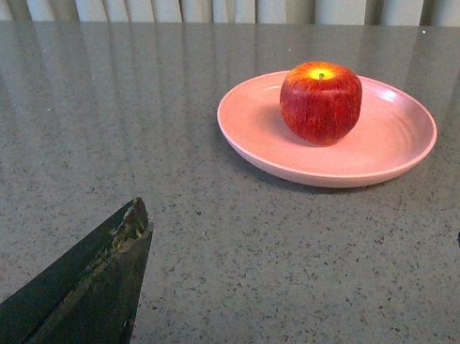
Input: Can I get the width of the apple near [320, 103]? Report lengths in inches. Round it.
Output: 3
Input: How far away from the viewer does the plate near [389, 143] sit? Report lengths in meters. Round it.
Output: 0.34
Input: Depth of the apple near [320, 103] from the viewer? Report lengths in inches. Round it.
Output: 12
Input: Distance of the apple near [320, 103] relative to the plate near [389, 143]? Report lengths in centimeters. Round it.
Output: 9
